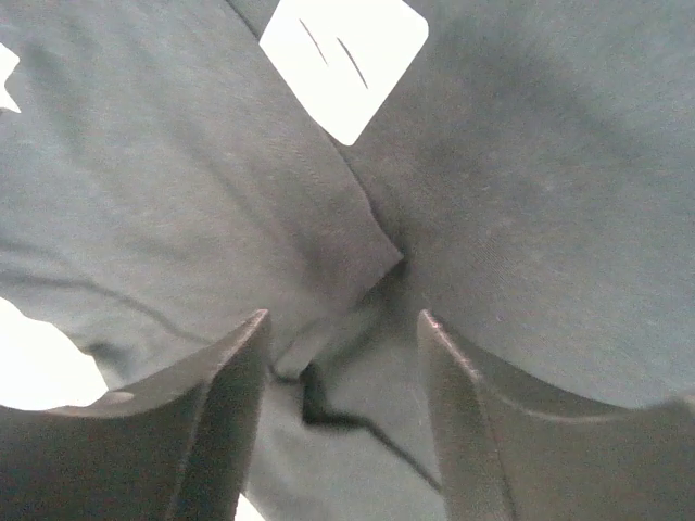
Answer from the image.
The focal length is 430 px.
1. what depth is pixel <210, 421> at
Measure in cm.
Relative to the camera, pixel <210, 421> sits at a depth of 8.5 cm.
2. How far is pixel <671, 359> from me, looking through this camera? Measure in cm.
The camera sees pixel <671, 359> at a depth of 15.1 cm.
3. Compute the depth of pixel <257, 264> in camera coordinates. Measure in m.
The distance from the camera to pixel <257, 264> is 0.197 m.
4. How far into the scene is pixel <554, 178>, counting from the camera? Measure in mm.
In this image, the depth of pixel <554, 178> is roughly 145 mm.
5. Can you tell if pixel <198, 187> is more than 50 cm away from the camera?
No.
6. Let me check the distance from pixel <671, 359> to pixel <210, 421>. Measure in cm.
From pixel <671, 359> to pixel <210, 421> it is 15.8 cm.
